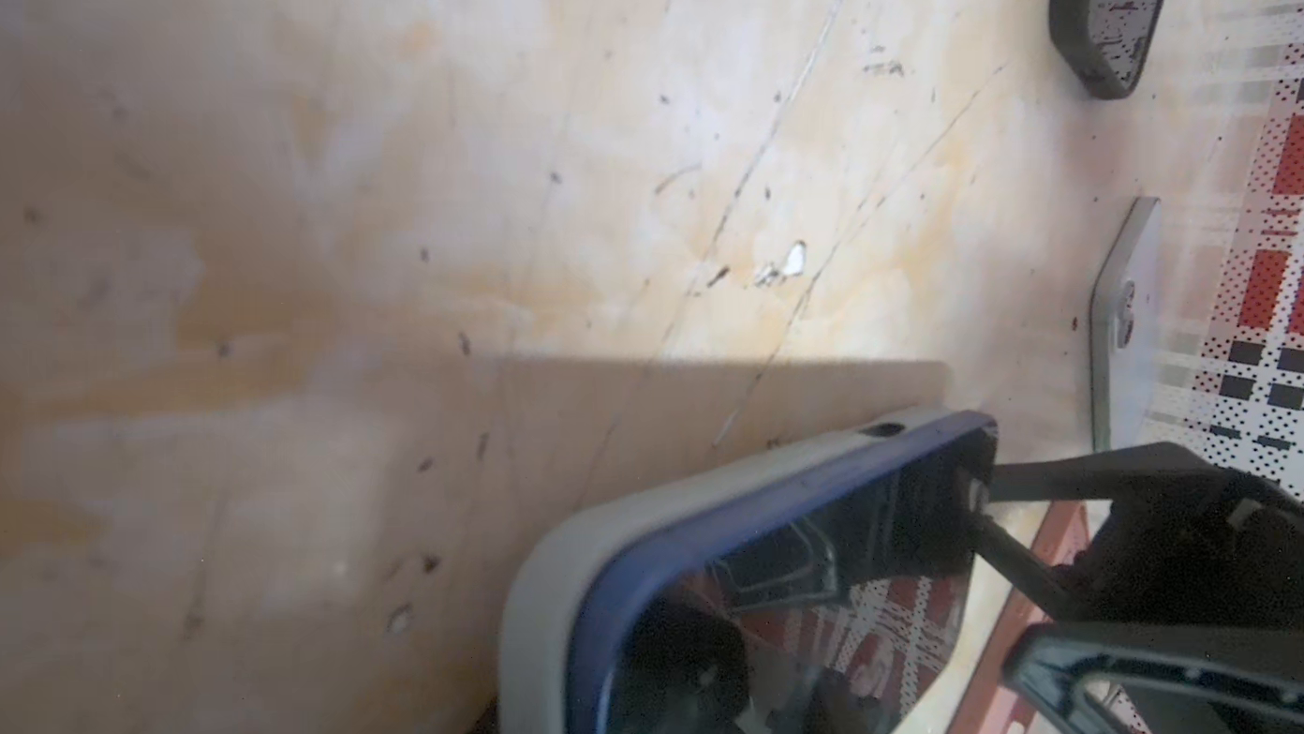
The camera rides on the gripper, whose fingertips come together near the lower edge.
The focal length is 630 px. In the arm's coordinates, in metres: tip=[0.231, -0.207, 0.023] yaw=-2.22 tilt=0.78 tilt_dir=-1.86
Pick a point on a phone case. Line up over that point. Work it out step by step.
Phone case: at (531, 688)
Going straight down, the gripper lands at: (586, 671)
Offset right in the image ~ -0.024 m
Offset up in the image ~ 0.021 m, after correcting for the viewing angle (in raw pixels, the point is below the landing spot)
Image right, in the arm's axes = (cos(yaw), sin(yaw)) = (cos(-2.22), sin(-2.22)) = (-0.605, -0.797)
Image up, in the arm's axes = (-sin(yaw), cos(yaw)) = (0.797, -0.605)
Move = offset right * image right + offset up * image up = -0.024 * (-0.605, -0.797) + 0.021 * (0.797, -0.605) = (0.031, 0.006) m
New position = tip + move = (0.231, -0.207) + (0.031, 0.006) = (0.262, -0.201) m
Length of the move = sqrt(0.031**2 + 0.006**2) = 0.032 m
Lined up already (within 0.02 m)? 0.032 >= 0.02, so no
